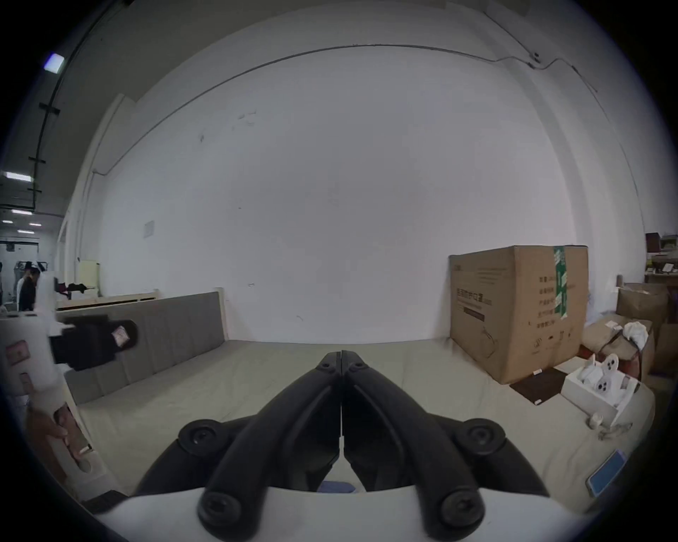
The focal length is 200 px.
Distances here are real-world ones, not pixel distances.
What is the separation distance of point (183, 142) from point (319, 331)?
2257 millimetres

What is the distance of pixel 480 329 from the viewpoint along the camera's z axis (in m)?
0.718

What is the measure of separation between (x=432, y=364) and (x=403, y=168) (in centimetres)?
112.1

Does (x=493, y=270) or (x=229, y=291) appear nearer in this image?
(x=493, y=270)

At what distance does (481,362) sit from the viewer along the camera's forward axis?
66.6cm

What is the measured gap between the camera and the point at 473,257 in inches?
31.07

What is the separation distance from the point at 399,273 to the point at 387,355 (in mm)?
470

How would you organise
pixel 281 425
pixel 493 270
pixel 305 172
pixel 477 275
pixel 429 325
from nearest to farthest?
pixel 281 425, pixel 493 270, pixel 477 275, pixel 429 325, pixel 305 172

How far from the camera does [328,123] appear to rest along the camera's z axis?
3.934 ft

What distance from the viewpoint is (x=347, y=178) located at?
3.860ft

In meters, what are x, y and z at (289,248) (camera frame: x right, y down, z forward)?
(-0.308, -0.143, 1.226)

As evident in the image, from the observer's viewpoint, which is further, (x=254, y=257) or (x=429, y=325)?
(x=254, y=257)

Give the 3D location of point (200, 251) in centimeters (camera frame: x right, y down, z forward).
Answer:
(-107.4, -15.5, 131.7)

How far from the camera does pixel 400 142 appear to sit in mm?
1121

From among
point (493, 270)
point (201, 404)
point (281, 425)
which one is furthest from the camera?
point (493, 270)

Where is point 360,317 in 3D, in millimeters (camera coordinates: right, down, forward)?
(127, 273, 1164)

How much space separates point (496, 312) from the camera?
59.9 centimetres

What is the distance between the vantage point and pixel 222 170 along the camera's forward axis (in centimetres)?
130.4

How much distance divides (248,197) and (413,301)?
1.299m

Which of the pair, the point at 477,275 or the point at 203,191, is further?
the point at 203,191

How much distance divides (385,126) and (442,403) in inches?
61.56

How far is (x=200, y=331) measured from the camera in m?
1.009

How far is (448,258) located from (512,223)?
0.594 m
